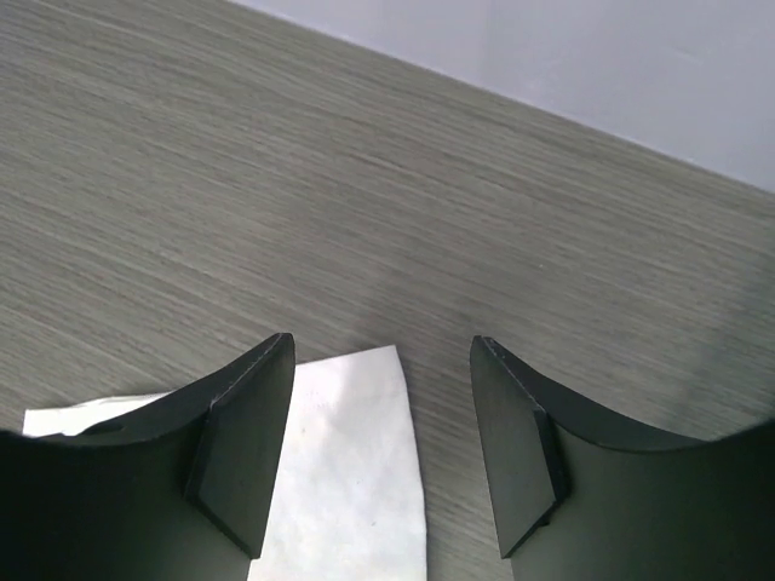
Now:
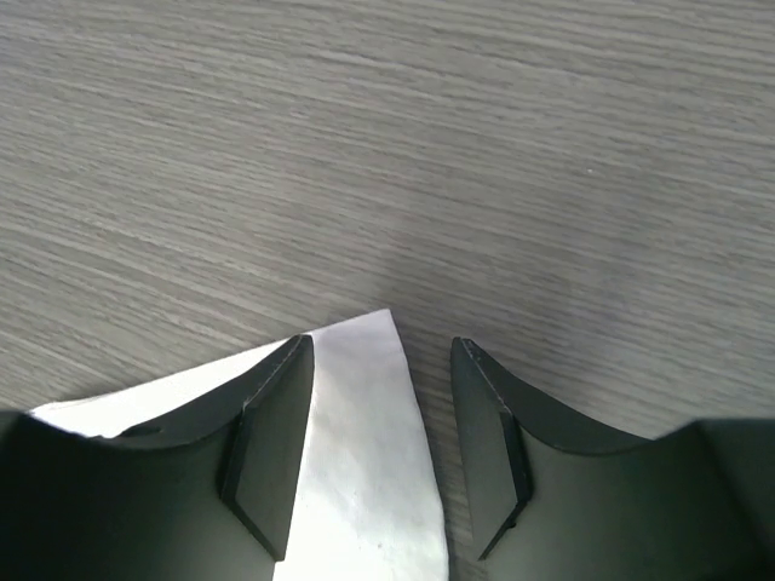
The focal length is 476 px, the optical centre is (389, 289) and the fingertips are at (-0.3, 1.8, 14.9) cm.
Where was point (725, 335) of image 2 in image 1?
[620, 385]
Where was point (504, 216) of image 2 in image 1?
[480, 288]
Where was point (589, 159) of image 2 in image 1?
[540, 257]
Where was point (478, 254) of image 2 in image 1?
[460, 313]
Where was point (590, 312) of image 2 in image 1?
[535, 361]
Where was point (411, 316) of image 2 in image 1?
[409, 352]
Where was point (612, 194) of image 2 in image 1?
[554, 283]
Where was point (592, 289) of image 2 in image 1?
[537, 346]
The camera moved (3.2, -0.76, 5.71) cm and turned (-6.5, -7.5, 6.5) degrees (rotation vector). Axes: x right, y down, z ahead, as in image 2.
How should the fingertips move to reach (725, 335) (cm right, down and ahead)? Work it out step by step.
In image 1: (620, 385)
Lens distortion: small
Corrected for the turn = (620, 385) rotated by (6.5, 7.5, -6.5) degrees = (706, 303)
Shift in y = 303 - 335 = -32 px
Pixels from centre = 303 - 289 = 14 px
Depth = (focal length * move down - pixels from centre * move ahead) / shift = (476 * (-0.76) - 14 * 5.71) / (-32) = (-361.76 - 79.94) / (-32) = -441.7 / (-32) = 13.8 cm
Right of the camera: about 9.9 cm
Down from the camera: about 1.4 cm
From the fingertips = (right, down, depth) - fingertips = (9.9, 1.4, 13.8) - (-0.3, 1.8, 14.9) = (10.2, -0.4, -1.1) cm
Would the fingertips close on that exact spot? no
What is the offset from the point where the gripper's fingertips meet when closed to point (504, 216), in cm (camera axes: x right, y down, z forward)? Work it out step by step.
In image 1: (480, 288)
Lens distortion: small
Corrected for the turn = (480, 288) rotated by (6.5, 7.5, -6.5) degrees = (544, 218)
Shift in x = 544 - 504 = 40 px
Pixels from centre = 544 - 389 = 155 px
Depth = (focal length * move right - pixels from centre * move ahead) / shift = (476 * 3.2 - 155 * 5.71) / 40 = (1523.2 - 885.05) / 40 = 638.15 / 40 = 16.0 cm
Right of the camera = (x - centre x) * depth / focal length = (504 - 389) * 16.0 / 476 = 3.9 cm
Down from the camera = (y - centre y) * depth / focal length = (216 - 289) * 16.0 / 476 = -2.5 cm
From the fingertips = (right, down, depth) - fingertips = (3.9, -2.5, 16.0) - (-0.3, 1.8, 14.9) = (4.2, -4.3, 1.1) cm
Would the fingertips close on that exact spot? no
